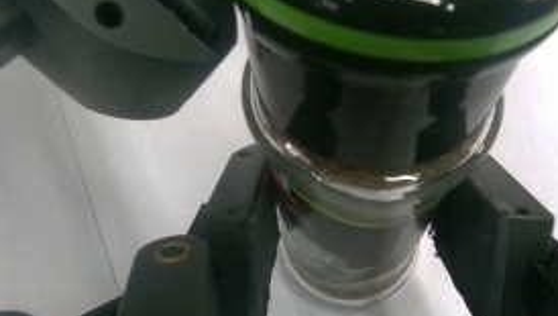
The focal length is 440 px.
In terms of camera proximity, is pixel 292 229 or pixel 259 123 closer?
pixel 259 123

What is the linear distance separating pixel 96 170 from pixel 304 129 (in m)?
0.123

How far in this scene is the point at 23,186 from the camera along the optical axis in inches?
6.23

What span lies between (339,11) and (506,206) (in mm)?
48

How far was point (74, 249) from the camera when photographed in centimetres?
14.5

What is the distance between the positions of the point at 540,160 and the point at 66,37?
5.82 inches

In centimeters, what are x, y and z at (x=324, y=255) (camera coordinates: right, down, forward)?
(0.9, 1.8, 8.2)

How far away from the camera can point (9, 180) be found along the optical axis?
160 mm

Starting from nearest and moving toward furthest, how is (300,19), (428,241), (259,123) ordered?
(300,19) → (259,123) → (428,241)

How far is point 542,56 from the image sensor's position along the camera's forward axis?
0.550ft

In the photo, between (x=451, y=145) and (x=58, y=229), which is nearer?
(x=451, y=145)

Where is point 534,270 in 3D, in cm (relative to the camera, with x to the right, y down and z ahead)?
(4.0, 1.8, 6.6)

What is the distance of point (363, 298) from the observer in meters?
0.120

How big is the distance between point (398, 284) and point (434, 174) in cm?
7.3

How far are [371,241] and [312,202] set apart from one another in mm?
14

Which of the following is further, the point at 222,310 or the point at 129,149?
the point at 129,149

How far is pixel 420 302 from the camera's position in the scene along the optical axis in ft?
0.410

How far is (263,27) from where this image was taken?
0.045 meters

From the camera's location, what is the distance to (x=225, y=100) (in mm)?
170

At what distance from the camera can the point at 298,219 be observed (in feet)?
0.251

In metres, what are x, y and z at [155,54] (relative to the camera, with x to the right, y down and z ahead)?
(-0.014, -0.012, 0.051)

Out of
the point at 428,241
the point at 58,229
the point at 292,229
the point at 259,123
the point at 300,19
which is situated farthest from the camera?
the point at 58,229
